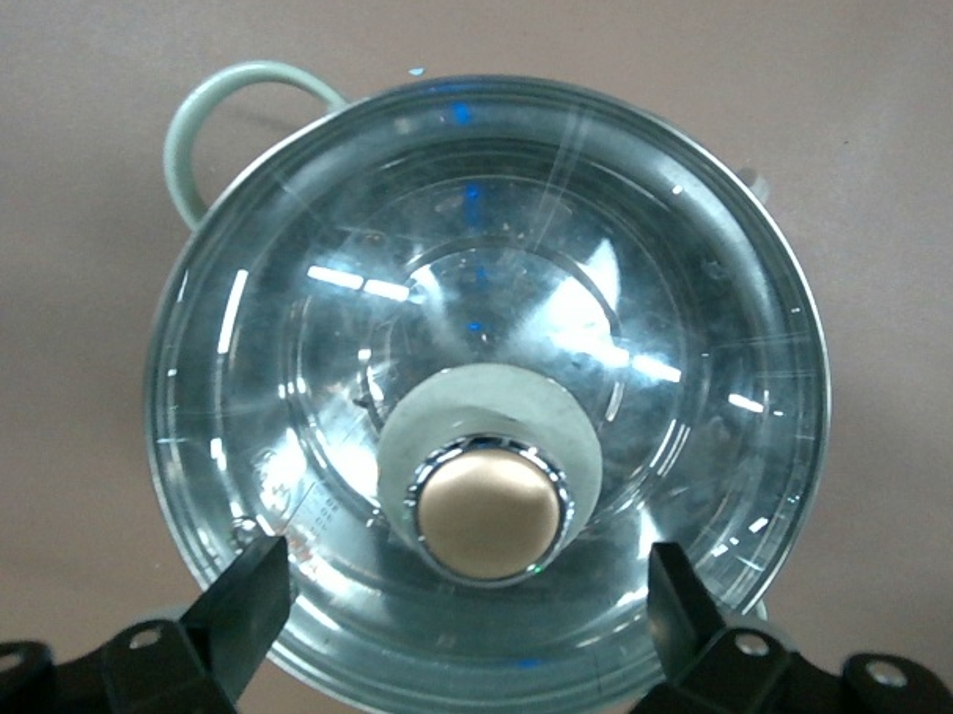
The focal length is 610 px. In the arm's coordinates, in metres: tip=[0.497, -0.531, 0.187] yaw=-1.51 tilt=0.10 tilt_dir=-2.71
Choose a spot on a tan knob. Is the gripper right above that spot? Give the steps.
Tan knob: at (485, 507)
Spot straight below the gripper: (469, 573)
Gap right in the picture ≈ 0.005 m
Gap up in the picture ≈ 0.023 m
Picture right, in the arm's axes = (cos(yaw), sin(yaw)) = (cos(-1.51), sin(-1.51)) = (0.061, -0.998)
Picture up, in the arm's axes = (-sin(yaw), cos(yaw)) = (0.998, 0.061)
Move = gap right × picture right + gap up × picture up = 0.005 × (0.061, -0.998) + 0.023 × (0.998, 0.061) = (0.023, -0.004) m
New position = tip + move = (0.497, -0.531) + (0.023, -0.004) = (0.520, -0.535) m
Length of the move = √(0.023² + (-0.004)²) = 0.023 m
Lined up (within 0.02 m)? 0.023 ≥ 0.02, so no
